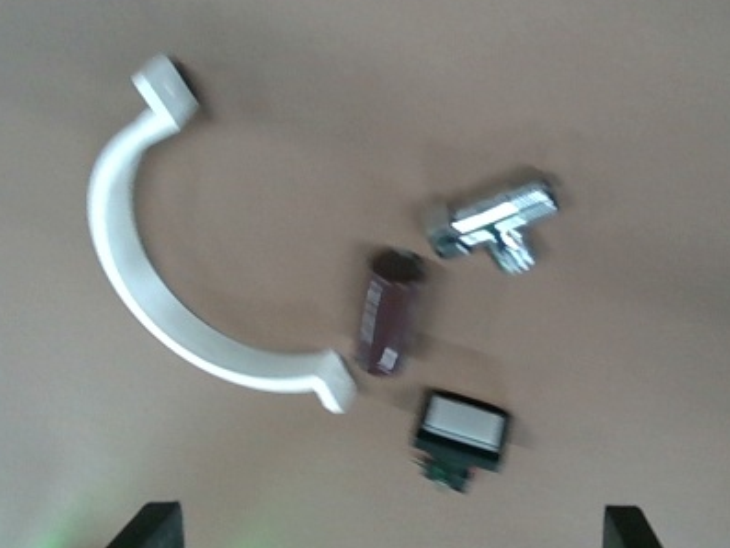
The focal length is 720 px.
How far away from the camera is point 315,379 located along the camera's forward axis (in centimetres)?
39.3

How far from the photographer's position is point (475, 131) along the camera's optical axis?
0.31 meters

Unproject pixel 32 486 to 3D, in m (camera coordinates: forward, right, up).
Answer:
(0.564, -0.250, -0.161)

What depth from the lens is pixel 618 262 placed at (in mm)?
326

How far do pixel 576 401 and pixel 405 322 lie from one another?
10.7 centimetres

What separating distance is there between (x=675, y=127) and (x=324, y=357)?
22.1cm

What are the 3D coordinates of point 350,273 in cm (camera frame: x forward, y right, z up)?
(37.5, -0.7, 0.1)

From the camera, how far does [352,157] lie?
1.113 feet

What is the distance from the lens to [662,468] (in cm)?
38.3

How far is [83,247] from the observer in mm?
419

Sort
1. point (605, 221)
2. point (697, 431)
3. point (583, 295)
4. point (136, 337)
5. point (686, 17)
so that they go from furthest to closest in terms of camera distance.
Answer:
point (136, 337)
point (697, 431)
point (583, 295)
point (605, 221)
point (686, 17)

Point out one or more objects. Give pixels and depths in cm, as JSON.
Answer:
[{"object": "white-faced switch", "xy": [462, 436], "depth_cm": 37.7}, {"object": "metal fitting", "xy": [493, 219], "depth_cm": 31.4}, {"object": "brown strip", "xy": [388, 309], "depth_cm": 34.8}, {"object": "white curved clamp", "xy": [151, 293], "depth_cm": 40.7}]

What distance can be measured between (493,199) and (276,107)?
11.0 centimetres

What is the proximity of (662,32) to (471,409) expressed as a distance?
216mm

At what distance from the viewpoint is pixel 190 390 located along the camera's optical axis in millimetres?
458

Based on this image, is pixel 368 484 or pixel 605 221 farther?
pixel 368 484

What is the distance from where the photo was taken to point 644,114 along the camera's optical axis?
288mm

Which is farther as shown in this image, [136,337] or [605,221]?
[136,337]
